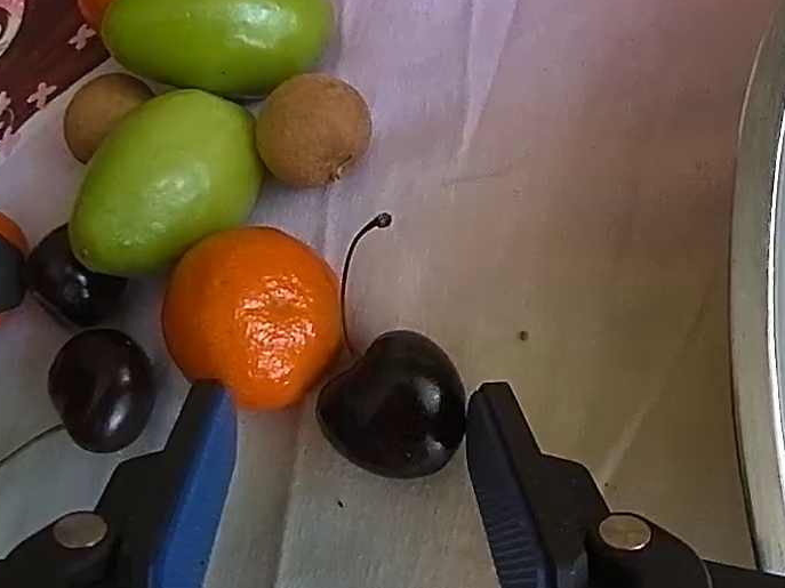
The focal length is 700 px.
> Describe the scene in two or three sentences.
Several fruits, including dark cherries, an orange citrus fruit, green oval fruits and small round brown ones, lie on a pale cloth. Two dark gripper fingers reach in from the bottom, with a cherry between them. A curved metallic rim runs along the right edge.
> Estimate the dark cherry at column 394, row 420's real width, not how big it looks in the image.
~27 mm
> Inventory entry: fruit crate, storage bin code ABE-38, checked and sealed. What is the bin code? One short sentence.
The bin code is ABE-38.
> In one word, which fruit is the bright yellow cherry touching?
None; the cherries are dark, not yellow.
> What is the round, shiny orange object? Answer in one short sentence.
It is a small orange citrus fruit, like a mandarin.
